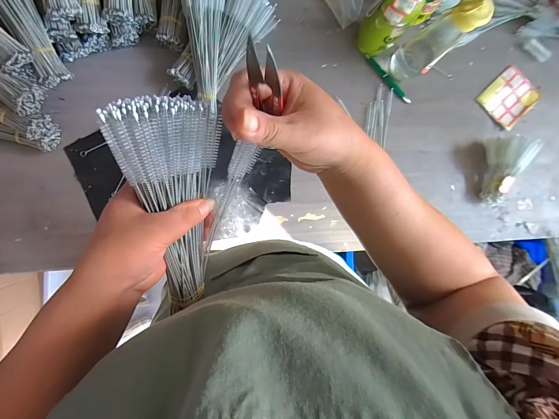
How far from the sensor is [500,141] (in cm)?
59.9

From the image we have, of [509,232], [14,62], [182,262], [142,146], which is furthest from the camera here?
[509,232]

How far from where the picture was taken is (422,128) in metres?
0.604

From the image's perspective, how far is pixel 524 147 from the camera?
1.866 ft

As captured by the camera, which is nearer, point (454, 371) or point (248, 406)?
point (248, 406)

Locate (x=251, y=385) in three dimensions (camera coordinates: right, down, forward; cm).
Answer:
(-1.3, 7.9, 13.6)

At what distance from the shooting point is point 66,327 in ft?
0.696

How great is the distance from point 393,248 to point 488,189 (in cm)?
48.1

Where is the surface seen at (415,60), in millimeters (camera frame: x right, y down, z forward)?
(268, -297, 572)

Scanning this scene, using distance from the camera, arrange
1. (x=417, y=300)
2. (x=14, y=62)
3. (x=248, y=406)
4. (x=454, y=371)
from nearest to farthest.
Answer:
(x=248, y=406) < (x=454, y=371) < (x=417, y=300) < (x=14, y=62)

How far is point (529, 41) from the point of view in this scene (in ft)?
2.103

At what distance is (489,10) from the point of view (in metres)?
0.413

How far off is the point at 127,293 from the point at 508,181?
69.3 centimetres

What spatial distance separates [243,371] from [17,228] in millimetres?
597

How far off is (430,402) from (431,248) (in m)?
0.159

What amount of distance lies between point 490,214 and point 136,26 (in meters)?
0.810

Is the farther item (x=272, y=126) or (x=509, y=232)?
(x=509, y=232)

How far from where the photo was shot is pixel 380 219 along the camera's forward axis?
10.24 inches

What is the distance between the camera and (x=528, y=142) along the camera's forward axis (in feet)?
1.850

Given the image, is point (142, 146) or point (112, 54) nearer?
point (142, 146)

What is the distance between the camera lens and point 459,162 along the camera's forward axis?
624 millimetres

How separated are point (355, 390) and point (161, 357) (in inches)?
4.34

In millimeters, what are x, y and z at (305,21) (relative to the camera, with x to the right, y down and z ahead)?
(53, -396, 592)
